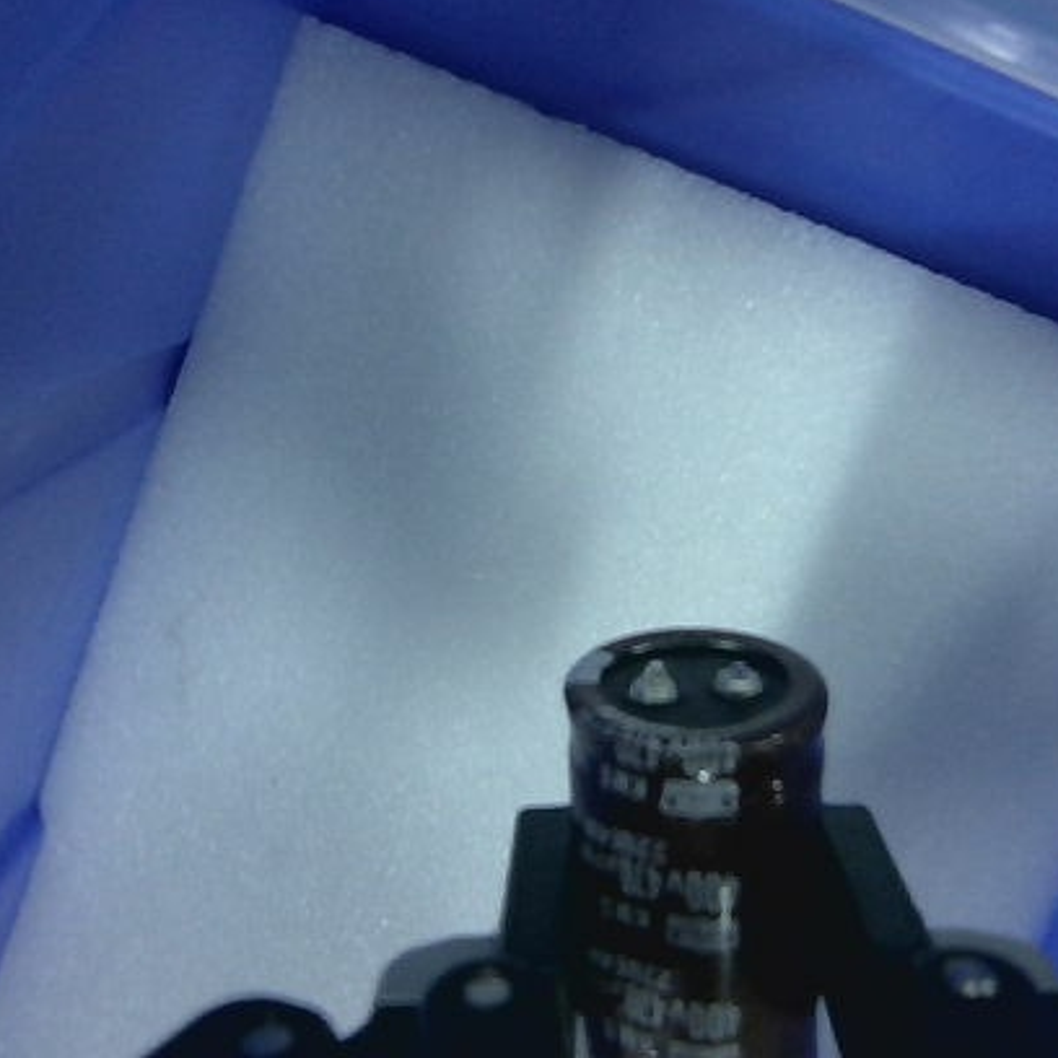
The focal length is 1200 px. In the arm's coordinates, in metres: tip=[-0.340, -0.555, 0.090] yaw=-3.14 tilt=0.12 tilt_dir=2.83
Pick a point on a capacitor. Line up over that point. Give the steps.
Capacitor: at (696, 722)
Going straight down, the gripper lands at: (693, 878)
Gap right in the image ≈ -0.002 m
Gap up in the image ≈ 0.028 m
Image right, in the arm's axes = (cos(yaw), sin(yaw)) = (cos(-3.14), sin(-3.14)) = (-1.000, -0.002)
Image up, in the arm's axes = (-sin(yaw), cos(yaw)) = (0.002, -1.000)
Move = gap right · image right + gap up · image up = -0.002 · (-1.000, -0.002) + 0.028 · (0.002, -1.000) = (0.002, -0.028) m
Goal = tip + move = (-0.340, -0.555) + (0.002, -0.028) = (-0.338, -0.583) m
Distance to move = √(0.002² + (-0.028)²) = 0.028 m
Lined up to begin with (within 0.02 m)? 0.028 ≥ 0.02, so no
